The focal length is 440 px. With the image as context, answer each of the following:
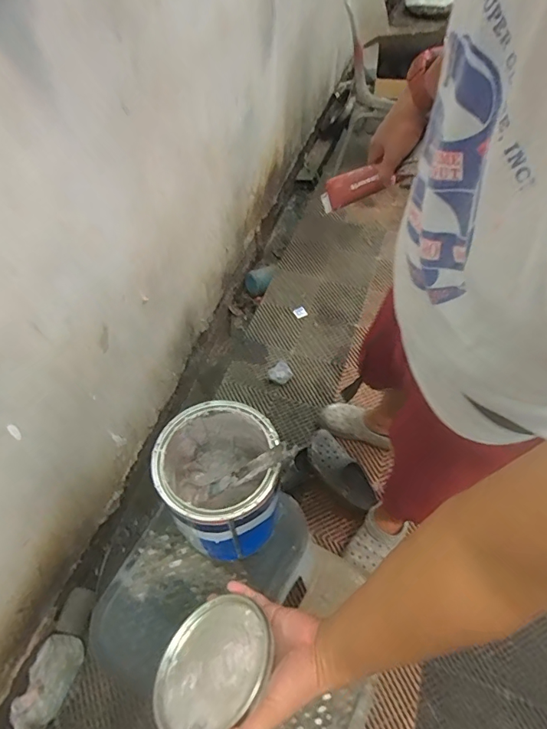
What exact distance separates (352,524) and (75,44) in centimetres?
130.2

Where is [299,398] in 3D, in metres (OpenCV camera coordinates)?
(0.092, 0.118, 1.531)

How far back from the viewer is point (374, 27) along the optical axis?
6.048 feet

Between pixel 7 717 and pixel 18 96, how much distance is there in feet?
4.820

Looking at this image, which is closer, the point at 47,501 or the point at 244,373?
the point at 47,501

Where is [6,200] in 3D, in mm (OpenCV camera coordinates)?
(-456, -281, 755)

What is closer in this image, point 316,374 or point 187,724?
point 187,724

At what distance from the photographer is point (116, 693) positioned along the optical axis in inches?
42.41

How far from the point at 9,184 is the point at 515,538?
0.877m

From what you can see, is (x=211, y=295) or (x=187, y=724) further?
(x=211, y=295)

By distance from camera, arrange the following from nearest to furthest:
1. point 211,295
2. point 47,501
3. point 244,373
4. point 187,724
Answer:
point 187,724
point 47,501
point 244,373
point 211,295

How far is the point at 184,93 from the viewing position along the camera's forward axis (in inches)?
47.42

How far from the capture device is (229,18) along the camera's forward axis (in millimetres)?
1274

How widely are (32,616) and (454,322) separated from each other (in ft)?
4.210

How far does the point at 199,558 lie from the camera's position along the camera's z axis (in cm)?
68.6

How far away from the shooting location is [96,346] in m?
1.093

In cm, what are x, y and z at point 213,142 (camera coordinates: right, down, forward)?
(-19.6, -72.4, 143.7)

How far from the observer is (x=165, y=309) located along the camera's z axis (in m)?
1.388

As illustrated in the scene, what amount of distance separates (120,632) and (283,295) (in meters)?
1.381

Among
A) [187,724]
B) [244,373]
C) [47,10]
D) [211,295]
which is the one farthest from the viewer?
[211,295]

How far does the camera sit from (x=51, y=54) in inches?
29.52

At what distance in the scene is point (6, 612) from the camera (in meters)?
1.039

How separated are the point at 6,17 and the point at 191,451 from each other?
0.700m
